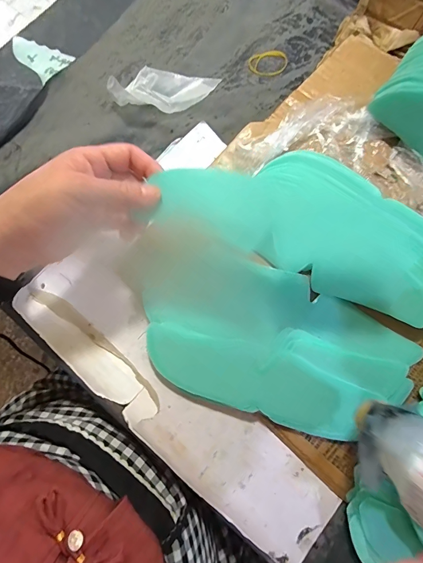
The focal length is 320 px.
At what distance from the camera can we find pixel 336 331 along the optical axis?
32.8cm

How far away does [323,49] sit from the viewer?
0.41 m

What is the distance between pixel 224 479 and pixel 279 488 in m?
0.05

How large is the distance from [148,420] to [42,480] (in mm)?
101

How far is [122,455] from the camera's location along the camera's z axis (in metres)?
0.34

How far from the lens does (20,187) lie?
0.777 feet

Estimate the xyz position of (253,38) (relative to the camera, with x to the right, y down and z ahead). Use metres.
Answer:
(0.053, -0.305, 0.406)

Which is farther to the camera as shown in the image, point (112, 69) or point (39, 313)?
point (112, 69)

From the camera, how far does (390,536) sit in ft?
0.92

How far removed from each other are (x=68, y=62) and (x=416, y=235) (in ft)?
1.49

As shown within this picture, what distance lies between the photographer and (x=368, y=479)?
29.7 centimetres

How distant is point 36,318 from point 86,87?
287 mm

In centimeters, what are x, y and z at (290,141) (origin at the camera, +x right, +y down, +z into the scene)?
(8.7, -15.6, 35.8)

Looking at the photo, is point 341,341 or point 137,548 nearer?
point 137,548

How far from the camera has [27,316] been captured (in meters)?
0.35

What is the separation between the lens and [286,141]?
0.35 metres

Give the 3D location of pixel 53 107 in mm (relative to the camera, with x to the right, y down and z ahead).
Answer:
(-193, -212, 394)

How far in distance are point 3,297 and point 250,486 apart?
284 mm

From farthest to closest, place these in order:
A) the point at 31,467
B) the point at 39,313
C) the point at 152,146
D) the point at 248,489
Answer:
the point at 152,146
the point at 39,313
the point at 248,489
the point at 31,467

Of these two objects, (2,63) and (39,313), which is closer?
(39,313)

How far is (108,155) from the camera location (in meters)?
0.26

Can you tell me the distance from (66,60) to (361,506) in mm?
587

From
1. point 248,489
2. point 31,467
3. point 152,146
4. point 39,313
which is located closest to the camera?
point 31,467
